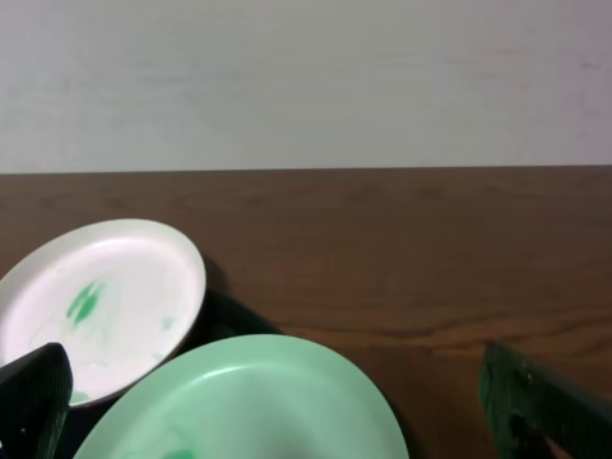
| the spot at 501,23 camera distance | 0.477m. |
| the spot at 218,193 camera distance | 0.546m. |
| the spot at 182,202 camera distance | 0.530m. |
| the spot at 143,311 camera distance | 0.325m. |
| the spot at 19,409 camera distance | 0.072m. |
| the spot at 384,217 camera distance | 0.470m. |
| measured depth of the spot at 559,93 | 0.509m. |
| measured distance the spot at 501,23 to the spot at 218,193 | 0.386m. |
